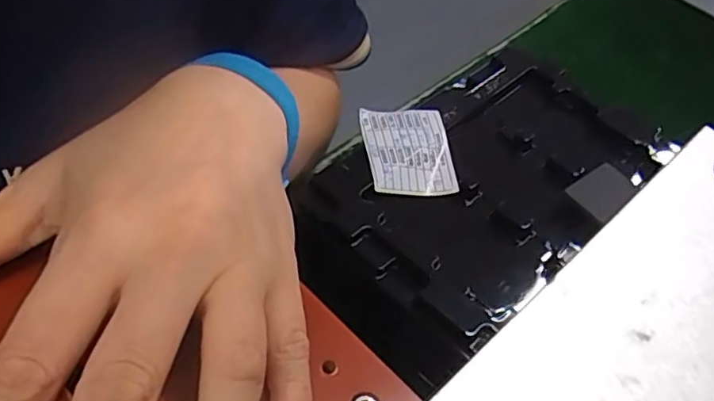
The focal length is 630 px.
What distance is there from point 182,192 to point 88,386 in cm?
6.0

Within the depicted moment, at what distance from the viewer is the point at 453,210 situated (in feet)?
1.109

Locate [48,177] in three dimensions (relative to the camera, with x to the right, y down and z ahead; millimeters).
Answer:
(-98, -7, 203)

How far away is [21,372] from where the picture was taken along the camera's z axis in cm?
15.6

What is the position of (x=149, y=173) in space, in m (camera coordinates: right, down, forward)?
(-0.061, -0.008, 0.188)

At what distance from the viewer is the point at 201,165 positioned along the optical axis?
0.198 metres

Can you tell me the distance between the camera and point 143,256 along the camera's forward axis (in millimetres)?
171

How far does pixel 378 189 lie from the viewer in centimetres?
33.2

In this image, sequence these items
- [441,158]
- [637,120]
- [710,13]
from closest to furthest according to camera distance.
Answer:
1. [441,158]
2. [637,120]
3. [710,13]

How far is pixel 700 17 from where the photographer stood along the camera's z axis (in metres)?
0.607

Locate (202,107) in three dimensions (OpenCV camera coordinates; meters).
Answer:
(-0.053, -0.032, 0.218)

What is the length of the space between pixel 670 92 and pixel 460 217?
1.076 feet

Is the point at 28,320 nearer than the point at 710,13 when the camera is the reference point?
Yes

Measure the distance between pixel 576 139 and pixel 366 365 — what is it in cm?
26.3

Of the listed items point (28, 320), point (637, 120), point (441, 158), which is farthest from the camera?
point (637, 120)

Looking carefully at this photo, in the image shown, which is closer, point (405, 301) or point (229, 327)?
point (229, 327)

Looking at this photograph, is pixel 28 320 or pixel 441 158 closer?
pixel 28 320

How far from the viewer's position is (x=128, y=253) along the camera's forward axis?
0.171 metres

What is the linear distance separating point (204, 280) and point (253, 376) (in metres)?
0.031

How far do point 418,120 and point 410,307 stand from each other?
120 mm

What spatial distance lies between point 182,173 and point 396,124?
0.620ft

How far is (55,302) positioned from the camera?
16.4 cm

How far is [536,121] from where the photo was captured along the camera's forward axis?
1.413ft
